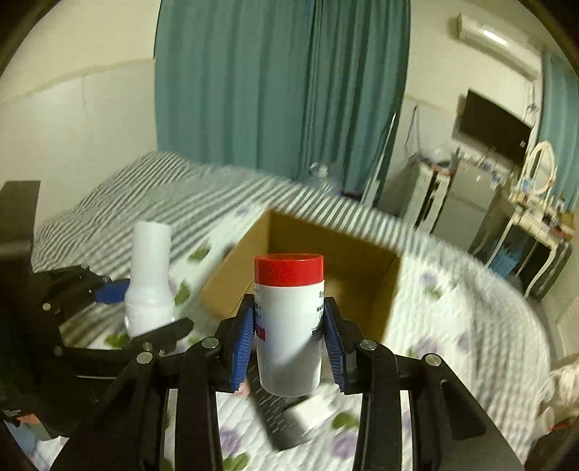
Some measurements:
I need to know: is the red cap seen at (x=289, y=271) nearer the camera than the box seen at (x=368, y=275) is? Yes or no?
Yes
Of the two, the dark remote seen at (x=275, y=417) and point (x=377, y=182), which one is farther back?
Point (x=377, y=182)
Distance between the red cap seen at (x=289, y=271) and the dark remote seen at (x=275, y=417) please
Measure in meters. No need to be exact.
0.25 m
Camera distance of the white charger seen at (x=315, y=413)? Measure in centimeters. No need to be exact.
22 cm
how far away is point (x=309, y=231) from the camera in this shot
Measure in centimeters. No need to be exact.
36 cm
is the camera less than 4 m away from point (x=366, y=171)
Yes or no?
Yes
